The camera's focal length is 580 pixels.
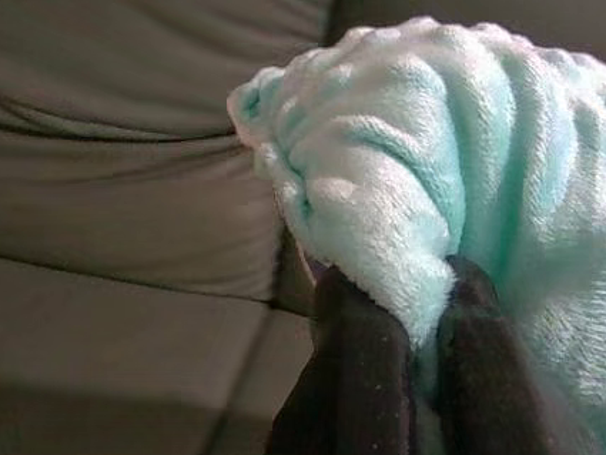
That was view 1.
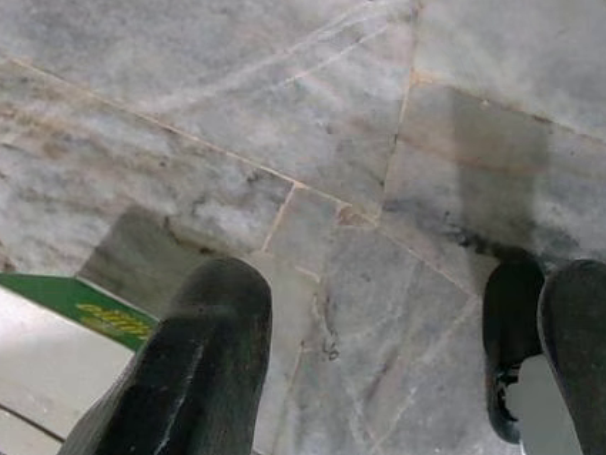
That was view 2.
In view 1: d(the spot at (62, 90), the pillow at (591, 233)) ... 56.1 centimetres
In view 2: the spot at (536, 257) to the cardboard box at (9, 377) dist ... 52.5 centimetres
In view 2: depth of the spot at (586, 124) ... 59.9 centimetres
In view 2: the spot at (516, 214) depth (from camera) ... 61.4 centimetres
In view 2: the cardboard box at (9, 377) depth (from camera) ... 53.2 centimetres
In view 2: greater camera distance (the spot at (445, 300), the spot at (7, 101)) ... the spot at (7, 101)
